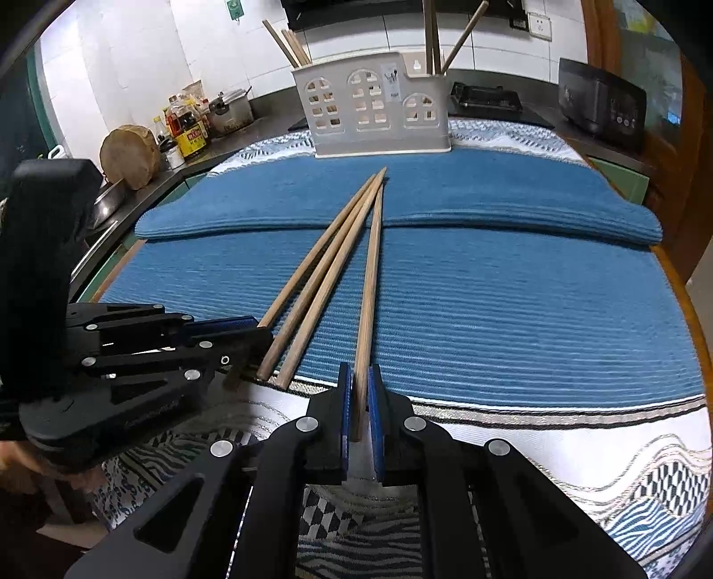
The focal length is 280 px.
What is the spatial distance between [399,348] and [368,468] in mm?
68

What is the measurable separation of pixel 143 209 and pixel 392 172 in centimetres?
82.6

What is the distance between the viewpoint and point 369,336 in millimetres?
150

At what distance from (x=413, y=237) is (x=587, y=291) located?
0.14 m

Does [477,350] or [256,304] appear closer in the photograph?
[477,350]

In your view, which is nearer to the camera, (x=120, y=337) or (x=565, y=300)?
(x=120, y=337)

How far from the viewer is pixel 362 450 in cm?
11.6

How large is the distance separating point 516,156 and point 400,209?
0.706ft

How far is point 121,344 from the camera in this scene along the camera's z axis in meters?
0.11

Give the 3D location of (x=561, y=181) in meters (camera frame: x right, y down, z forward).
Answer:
(0.237, -0.140, 0.225)

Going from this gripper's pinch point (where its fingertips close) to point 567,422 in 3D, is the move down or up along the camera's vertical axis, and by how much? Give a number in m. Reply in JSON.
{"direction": "down", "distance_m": 0.025}

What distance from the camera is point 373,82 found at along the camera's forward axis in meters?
0.25

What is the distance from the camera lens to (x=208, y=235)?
287 mm

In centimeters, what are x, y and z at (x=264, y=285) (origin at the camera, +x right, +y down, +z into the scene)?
(-7.1, -1.4, 20.8)

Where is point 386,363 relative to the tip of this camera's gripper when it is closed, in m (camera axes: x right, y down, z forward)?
(0.016, -0.004, 0.017)

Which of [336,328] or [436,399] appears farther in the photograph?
[336,328]

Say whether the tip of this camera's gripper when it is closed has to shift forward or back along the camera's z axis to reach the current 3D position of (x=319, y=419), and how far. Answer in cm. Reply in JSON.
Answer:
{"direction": "back", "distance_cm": 4.4}

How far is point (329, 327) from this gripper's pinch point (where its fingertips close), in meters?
0.05

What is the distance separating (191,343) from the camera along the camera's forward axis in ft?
0.41

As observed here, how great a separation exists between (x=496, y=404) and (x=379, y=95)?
0.34 metres

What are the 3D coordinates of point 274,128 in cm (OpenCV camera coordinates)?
(-27.3, -59.3, 76.2)

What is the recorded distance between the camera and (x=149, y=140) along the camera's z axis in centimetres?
65.5

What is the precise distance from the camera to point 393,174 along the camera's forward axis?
27.7cm

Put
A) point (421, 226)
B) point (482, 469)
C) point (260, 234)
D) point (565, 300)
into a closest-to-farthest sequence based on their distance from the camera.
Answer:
point (482, 469) → point (565, 300) → point (421, 226) → point (260, 234)

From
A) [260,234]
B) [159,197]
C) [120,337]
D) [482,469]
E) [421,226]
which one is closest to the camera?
[482,469]

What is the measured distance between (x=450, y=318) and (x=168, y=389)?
0.15 metres

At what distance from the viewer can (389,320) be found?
0.17 m
